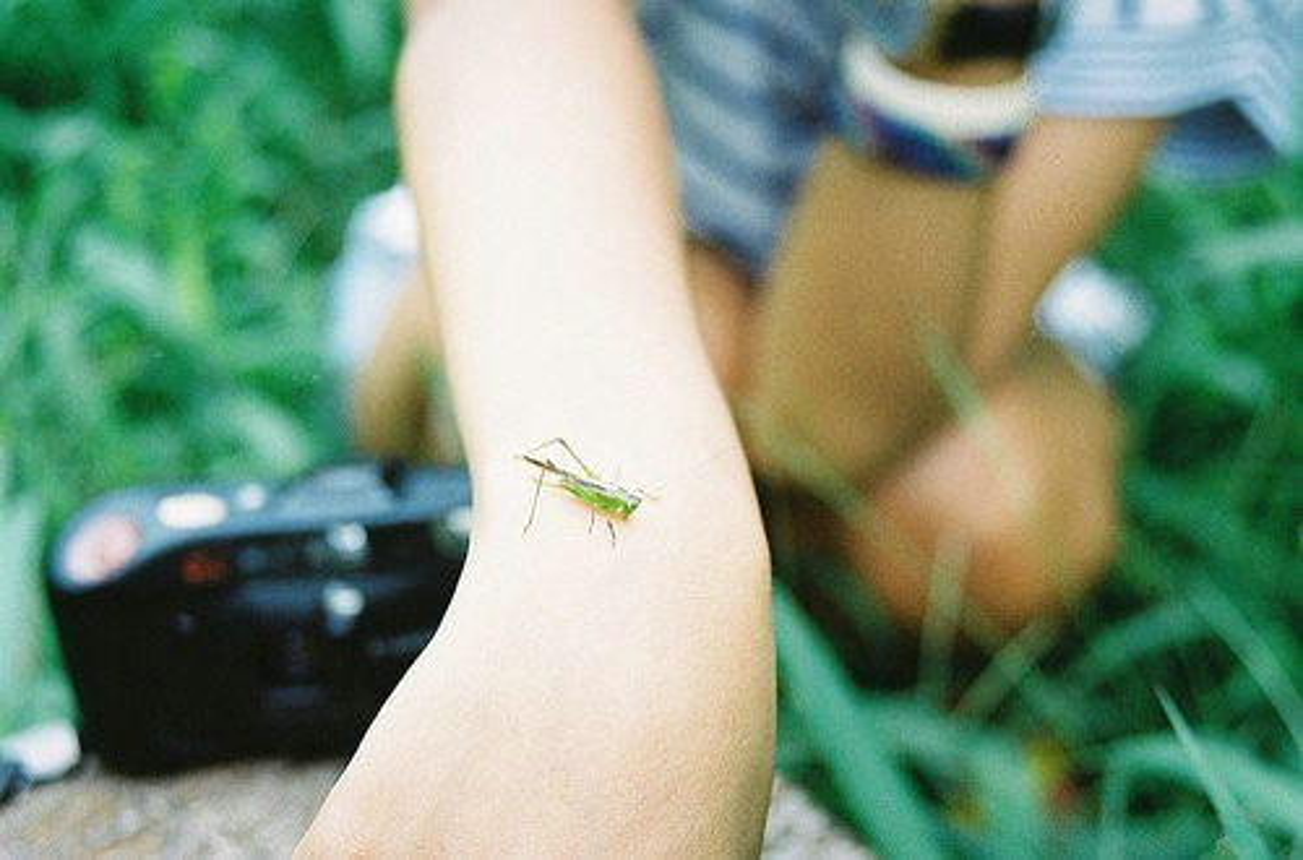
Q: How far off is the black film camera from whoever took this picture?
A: about 53.8 centimeters
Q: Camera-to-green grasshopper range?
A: about 46.1 centimeters
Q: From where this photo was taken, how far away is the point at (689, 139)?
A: about 77.0 centimeters
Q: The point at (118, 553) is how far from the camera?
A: about 53.3 centimeters
